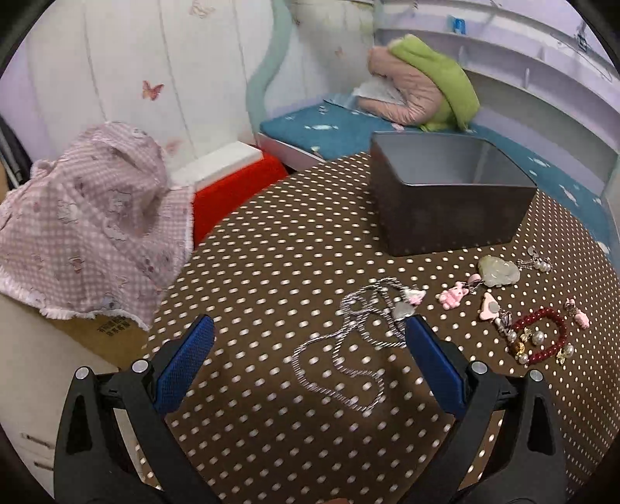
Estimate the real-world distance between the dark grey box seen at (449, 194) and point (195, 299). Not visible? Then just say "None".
~20.8 centimeters.
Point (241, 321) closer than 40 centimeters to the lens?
Yep.
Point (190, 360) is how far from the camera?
~8.2 centimeters.
